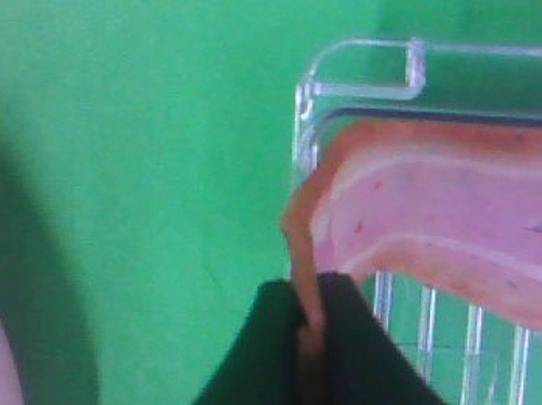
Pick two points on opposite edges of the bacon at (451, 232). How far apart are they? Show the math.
True size: about 3.9 cm
Endpoints: (450, 292), (455, 123)
Size in pixels = sqrt((455 - 450)^2 + (292 - 123)^2) = 169 px
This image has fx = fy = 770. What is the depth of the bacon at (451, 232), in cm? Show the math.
Depth = focal length * true size / size in pixels = 770 * 3.9 / 169 = 17.8 cm
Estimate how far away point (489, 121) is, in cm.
17.3
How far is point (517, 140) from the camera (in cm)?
16.8
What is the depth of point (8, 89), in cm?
19.5
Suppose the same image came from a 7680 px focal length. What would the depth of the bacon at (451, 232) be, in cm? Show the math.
Depth = focal length * true size / size in pixels = 7680 * 3.9 / 169 = 177.2 cm
